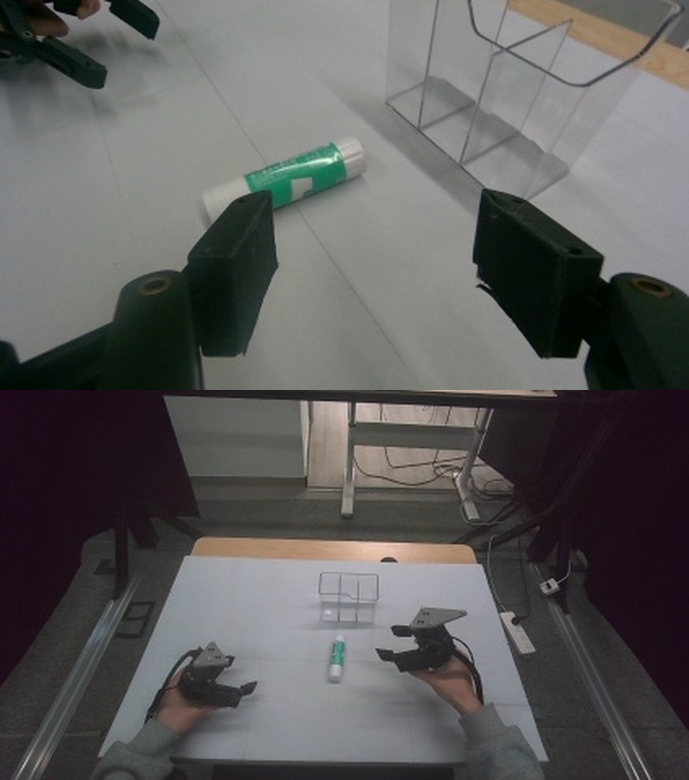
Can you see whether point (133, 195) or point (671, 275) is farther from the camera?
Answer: Point (133, 195) is further.
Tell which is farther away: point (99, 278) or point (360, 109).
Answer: The farther one is point (360, 109).
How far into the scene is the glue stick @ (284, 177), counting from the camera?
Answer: Depth: 20.1 cm.
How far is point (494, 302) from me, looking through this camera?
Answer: I'd say 17.4 cm.
